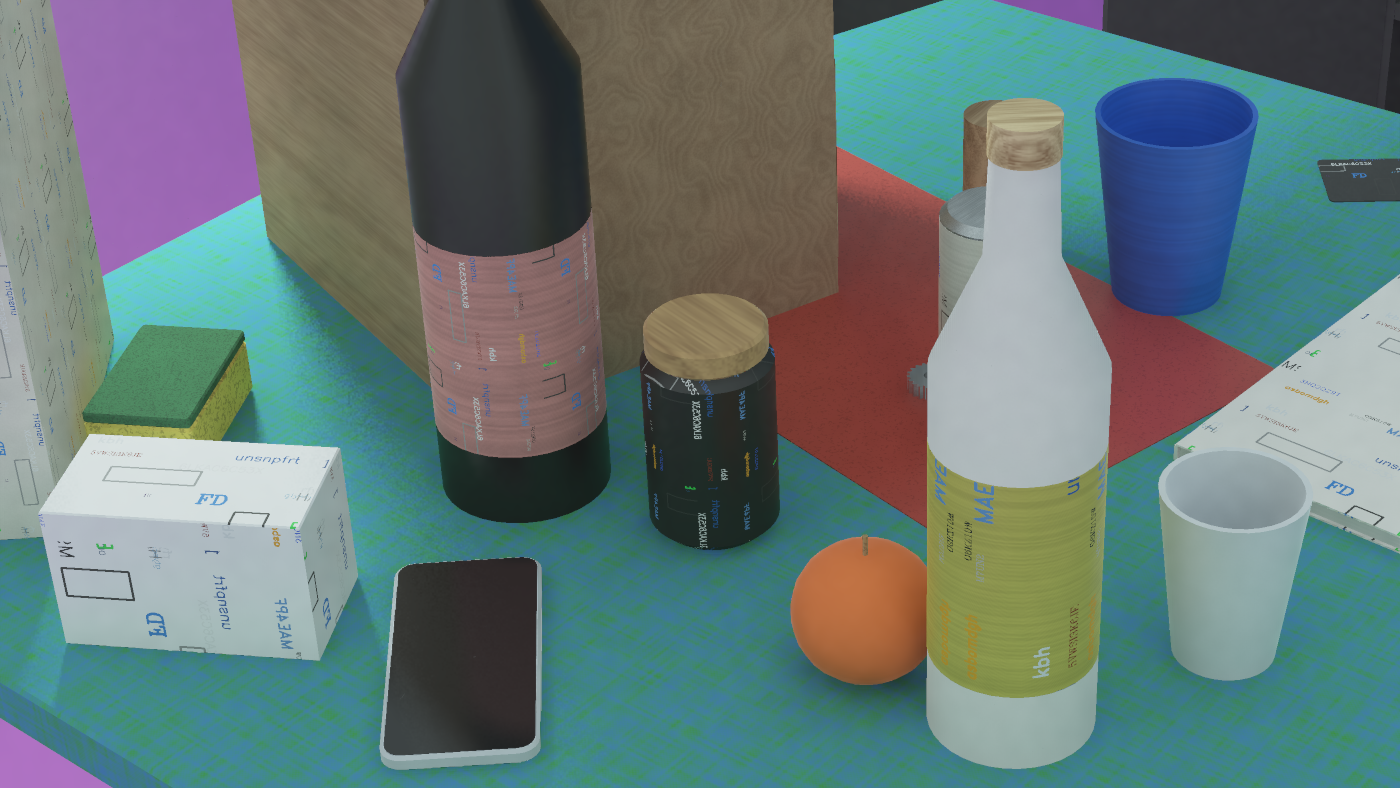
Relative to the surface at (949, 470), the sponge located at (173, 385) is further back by 0.30 m.
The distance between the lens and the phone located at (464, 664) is 1.23 m.
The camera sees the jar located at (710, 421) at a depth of 1.26 m.
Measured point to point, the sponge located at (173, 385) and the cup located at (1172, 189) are 0.54 m apart.
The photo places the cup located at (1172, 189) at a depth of 1.42 m.
